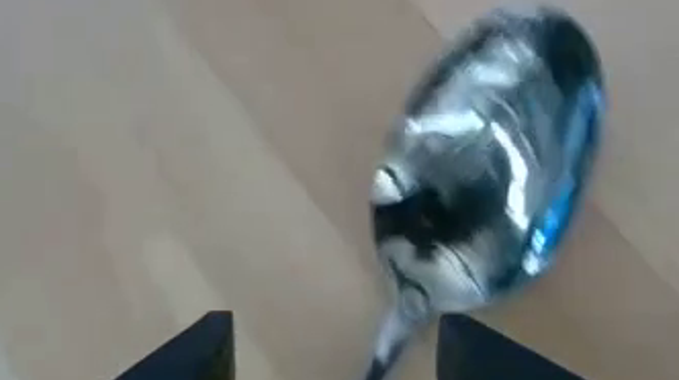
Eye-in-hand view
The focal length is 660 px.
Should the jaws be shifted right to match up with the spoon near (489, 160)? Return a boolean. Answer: true
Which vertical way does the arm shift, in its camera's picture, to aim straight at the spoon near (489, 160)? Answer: up
